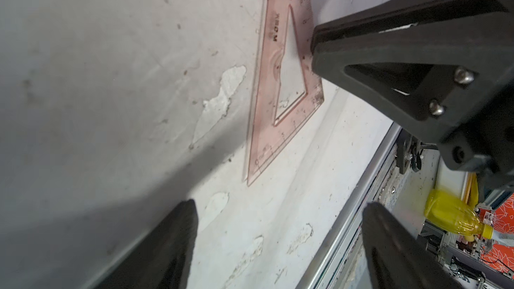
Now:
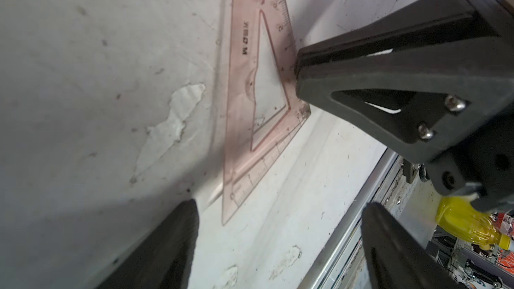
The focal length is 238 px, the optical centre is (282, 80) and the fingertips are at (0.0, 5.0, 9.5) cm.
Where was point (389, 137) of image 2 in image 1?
[401, 114]
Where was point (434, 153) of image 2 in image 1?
[445, 130]
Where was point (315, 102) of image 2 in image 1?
[329, 78]
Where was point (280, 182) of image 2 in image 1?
[298, 161]
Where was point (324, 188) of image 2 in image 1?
[332, 171]
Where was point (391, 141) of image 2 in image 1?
[402, 119]
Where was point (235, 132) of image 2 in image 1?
[264, 108]
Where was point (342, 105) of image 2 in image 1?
[354, 81]
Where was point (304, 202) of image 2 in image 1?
[316, 182]
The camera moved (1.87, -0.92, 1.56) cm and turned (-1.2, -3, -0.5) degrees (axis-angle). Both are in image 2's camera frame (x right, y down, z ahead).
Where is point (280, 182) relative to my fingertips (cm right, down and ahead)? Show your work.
Same point in image 1: (298, 161)
Lens distortion: small
Corrected for the turn = (298, 161) rotated by (1.2, 3, 0.5) degrees = (310, 156)
Disparity in x = 310 - 280 = 30 px
Pixels from centre = 310 - 282 = 28 px
Depth = (focal length × move right - pixels from centre × move ahead) / disparity = (238 × 1.87 - 28 × 1.56) / 30 = (445.06 - 43.68) / 30 = 401.38 / 30 = 13.4 cm
Right of the camera ≈ -0.1 cm
Down from the camera ≈ 5.4 cm
From the fingertips = (right, down, depth) - fingertips = (-0.1, 5.4, 13.4) - (0.0, 5.0, 9.5) = (-0.1, 0.4, 3.9) cm
Would closing now pinch that exact spot? no
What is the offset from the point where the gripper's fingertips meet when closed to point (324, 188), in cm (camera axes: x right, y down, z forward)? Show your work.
Same point in image 1: (332, 171)
Lens distortion: small
Corrected for the turn = (332, 171) rotated by (1.2, 3, 0.5) degrees = (344, 167)
Disparity in y = 167 - 188 = -21 px
Pixels from centre = 167 - 80 = 87 px
Depth = (focal length × move down - pixels from centre × move ahead) / disparity = (238 × (-0.92) - 87 × 1.56) / (-21) = (-218.96 - 135.72) / (-21) = -354.68 / (-21) = 16.9 cm
Right of the camera ≈ 3.0 cm
Down from the camera ≈ 7.2 cm
From the fingertips = (right, down, depth) - fingertips = (3.0, 7.2, 16.9) - (0.0, 5.0, 9.5) = (3.0, 2.2, 7.4) cm
Would closing now pinch that exact spot? no
